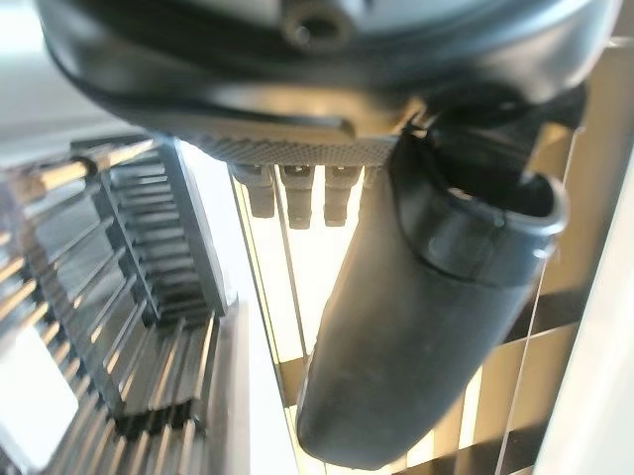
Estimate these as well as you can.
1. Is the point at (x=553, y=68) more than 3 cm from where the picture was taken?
Yes.
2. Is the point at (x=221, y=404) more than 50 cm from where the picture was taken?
No.
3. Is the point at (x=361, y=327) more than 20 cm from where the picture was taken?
No.
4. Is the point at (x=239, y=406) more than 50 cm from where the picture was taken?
No.
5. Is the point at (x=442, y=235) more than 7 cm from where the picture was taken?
No.
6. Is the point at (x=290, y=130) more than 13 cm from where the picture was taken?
No.
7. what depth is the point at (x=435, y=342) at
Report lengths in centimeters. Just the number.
6.8
